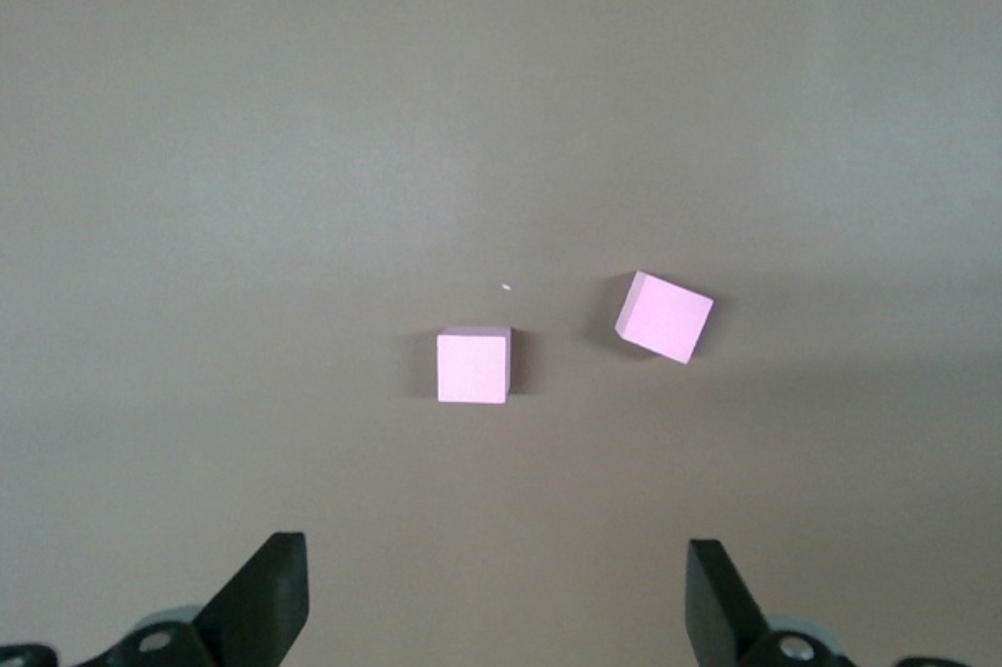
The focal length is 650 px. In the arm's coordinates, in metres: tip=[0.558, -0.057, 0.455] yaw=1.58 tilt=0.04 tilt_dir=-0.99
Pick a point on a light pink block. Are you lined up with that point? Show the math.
Light pink block: pixel (664, 315)
Spot straight below the gripper: (545, 338)
Gap right in the picture ~ 0.104 m
Gap up in the picture ~ 0.026 m
Picture right, in the arm's axes = (cos(yaw), sin(yaw)) = (cos(1.58), sin(1.58)) = (-0.009, 1.000)
Picture up, in the arm's axes = (-sin(yaw), cos(yaw)) = (-1.000, -0.009)
Move = gap right * picture right + gap up * picture up = 0.104 * (-0.009, 1.000) + 0.026 * (-1.000, -0.009) = (-0.027, 0.104) m
Target = tip + move = (0.558, -0.057) + (-0.027, 0.104) = (0.531, 0.047) m
Length of the move = sqrt((-0.027)**2 + 0.104**2) = 0.107 m
Lined up (within 0.02 m)? 0.107 >= 0.02, so no
